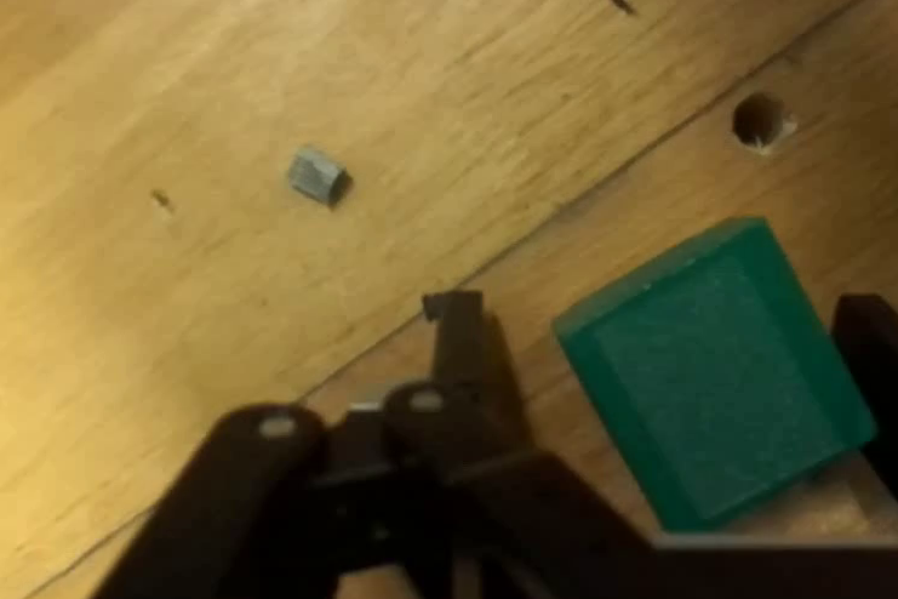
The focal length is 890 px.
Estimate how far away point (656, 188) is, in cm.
16.7
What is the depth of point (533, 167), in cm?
16.8
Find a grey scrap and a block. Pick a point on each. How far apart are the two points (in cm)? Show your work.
Grey scrap: pixel (314, 175), depth ≈ 16.6 cm
Block: pixel (720, 382), depth ≈ 13.4 cm
Gap in the image plane ≈ 7.7 cm
Depth gap = 16.6 - 13.4 = 3.2 cm
Total distance = sqrt(gap in the image plane^2 + depth gap^2) = sqrt(7.7^2 + 3.2^2) = 8.3 cm
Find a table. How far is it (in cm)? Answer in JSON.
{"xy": [89, 79], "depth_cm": 17.0}
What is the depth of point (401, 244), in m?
0.168
